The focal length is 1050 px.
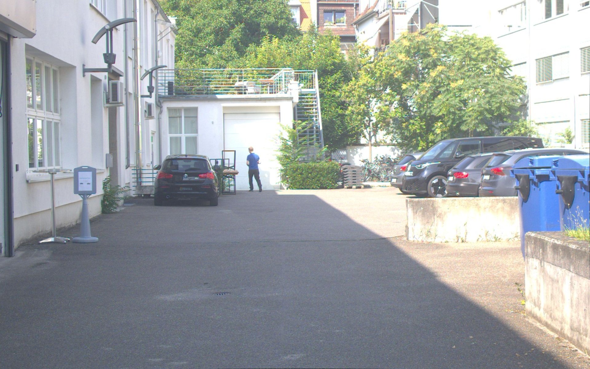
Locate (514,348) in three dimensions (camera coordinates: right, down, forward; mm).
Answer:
(1675, 1259, 7948)

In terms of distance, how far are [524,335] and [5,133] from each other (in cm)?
924

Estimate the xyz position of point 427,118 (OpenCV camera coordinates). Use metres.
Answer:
(6.60, -3.03, 51.70)

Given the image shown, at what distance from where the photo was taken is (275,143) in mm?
45540

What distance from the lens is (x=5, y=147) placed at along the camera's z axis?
49.9 ft

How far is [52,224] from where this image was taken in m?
17.6

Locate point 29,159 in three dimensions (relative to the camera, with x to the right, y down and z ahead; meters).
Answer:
(-3.96, -0.31, 15.84)

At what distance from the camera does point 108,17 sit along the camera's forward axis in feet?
79.9

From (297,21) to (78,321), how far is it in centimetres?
6797

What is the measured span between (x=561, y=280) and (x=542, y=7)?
4516 centimetres

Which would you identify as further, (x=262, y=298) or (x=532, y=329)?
(x=262, y=298)

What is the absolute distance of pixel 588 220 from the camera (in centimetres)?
923

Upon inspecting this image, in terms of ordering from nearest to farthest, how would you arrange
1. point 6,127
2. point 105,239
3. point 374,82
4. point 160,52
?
point 6,127, point 105,239, point 160,52, point 374,82

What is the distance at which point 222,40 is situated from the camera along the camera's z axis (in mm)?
73394

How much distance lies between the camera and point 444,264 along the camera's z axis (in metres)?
13.7

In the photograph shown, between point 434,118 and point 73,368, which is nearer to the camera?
point 73,368

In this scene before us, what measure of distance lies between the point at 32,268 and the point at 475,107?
3661cm

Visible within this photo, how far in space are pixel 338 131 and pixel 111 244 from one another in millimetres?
38927

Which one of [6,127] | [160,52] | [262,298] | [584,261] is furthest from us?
[160,52]

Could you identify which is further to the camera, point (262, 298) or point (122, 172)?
point (122, 172)

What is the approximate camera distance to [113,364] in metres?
7.75

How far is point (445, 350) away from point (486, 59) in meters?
44.3

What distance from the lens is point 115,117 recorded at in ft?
81.3
